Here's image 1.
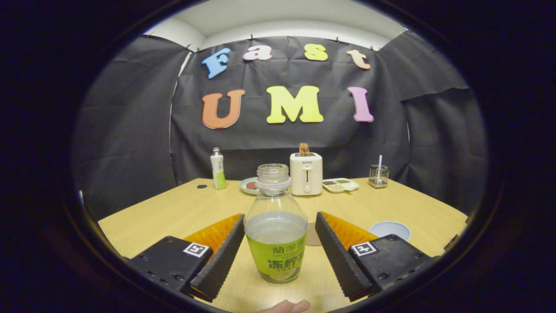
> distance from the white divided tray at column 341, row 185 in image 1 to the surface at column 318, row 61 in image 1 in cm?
98.6cm or so.
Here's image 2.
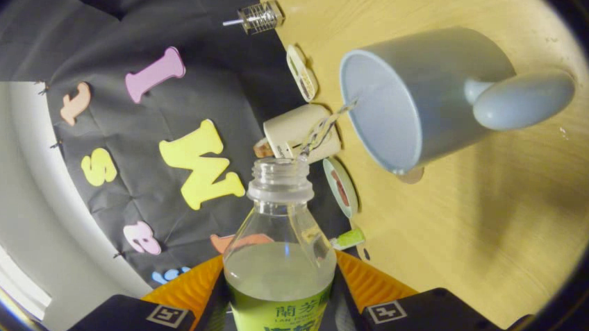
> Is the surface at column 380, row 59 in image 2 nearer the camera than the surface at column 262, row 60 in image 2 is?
yes
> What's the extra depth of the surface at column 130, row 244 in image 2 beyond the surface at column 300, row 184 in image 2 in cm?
77.4cm behind.
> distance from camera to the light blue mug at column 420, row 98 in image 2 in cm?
Somewhere near 6.5cm.
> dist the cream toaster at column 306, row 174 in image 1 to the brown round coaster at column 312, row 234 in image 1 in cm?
26.9cm or so.
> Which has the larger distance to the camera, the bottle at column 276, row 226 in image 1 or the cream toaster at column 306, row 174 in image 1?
The cream toaster is further away.
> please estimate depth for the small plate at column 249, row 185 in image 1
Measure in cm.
It's roughly 62.1cm from the lens.
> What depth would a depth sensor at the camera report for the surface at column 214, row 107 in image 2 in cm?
It's 73.7cm away.
